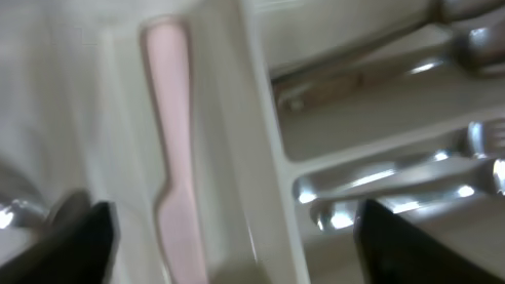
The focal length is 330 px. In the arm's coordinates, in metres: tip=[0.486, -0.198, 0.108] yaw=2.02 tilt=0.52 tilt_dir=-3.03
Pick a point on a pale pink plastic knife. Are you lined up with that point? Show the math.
Pale pink plastic knife: pixel (170, 151)
Where the gripper would land: (203, 160)
Offset right in the picture ≈ -0.019 m
Offset up in the picture ≈ 0.006 m
Picture right, in the arm's axes = (cos(yaw), sin(yaw)) = (cos(2.02), sin(2.02)) = (-0.434, 0.901)
Picture up, in the arm's axes = (-sin(yaw), cos(yaw)) = (-0.901, -0.434)
Move = offset right × picture right + offset up × picture up = -0.019 × (-0.434, 0.901) + 0.006 × (-0.901, -0.434) = (0.003, -0.020) m
Target = tip + move = (0.486, -0.198) + (0.003, -0.020) = (0.489, -0.218) m
Distance to move = √(0.003² + (-0.020)²) = 0.02022 m
Lined up (within 0.02 m)? 0.02022 ≥ 0.02, so no
